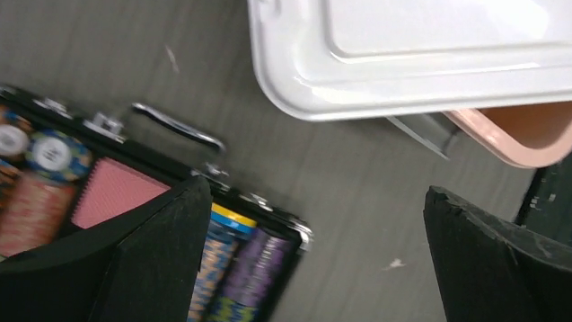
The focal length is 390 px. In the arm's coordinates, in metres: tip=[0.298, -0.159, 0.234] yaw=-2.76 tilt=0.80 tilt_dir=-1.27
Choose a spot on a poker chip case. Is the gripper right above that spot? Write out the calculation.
Poker chip case: at (51, 174)
Going straight down, the gripper lands at: (301, 144)
Offset right in the image ≈ -0.210 m
Offset up in the image ≈ -0.022 m
Image right, in the arm's axes = (cos(yaw), sin(yaw)) = (cos(-2.76), sin(-2.76)) = (-0.928, -0.372)
Image up, in the arm's axes = (-sin(yaw), cos(yaw)) = (0.372, -0.928)
Move = offset right × image right + offset up × image up = -0.210 × (-0.928, -0.372) + (-0.022) × (0.372, -0.928) = (0.187, 0.099) m
Target = tip + move = (0.298, -0.159) + (0.187, 0.099) = (0.485, -0.060) m
Length of the move = √(0.187² + 0.099²) = 0.212 m
Lined up (within 0.02 m)? 0.212 ≥ 0.02, so no
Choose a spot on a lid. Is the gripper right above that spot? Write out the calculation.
Lid: at (408, 25)
Going straight down, the gripper lands at: (301, 144)
Offset right in the image ≈ 0.055 m
Offset up in the image ≈ 0.078 m
Image right, in the arm's axes = (cos(yaw), sin(yaw)) = (cos(-2.76), sin(-2.76)) = (-0.928, -0.372)
Image up, in the arm's axes = (-sin(yaw), cos(yaw)) = (0.372, -0.928)
Move = offset right × image right + offset up × image up = 0.055 × (-0.928, -0.372) + 0.078 × (0.372, -0.928) = (-0.022, -0.093) m
Target = tip + move = (0.298, -0.159) + (-0.022, -0.093) = (0.276, -0.252) m
Length of the move = √((-0.022)² + (-0.093)²) = 0.096 m
Lined up (within 0.02 m)? 0.096 ≥ 0.02, so no
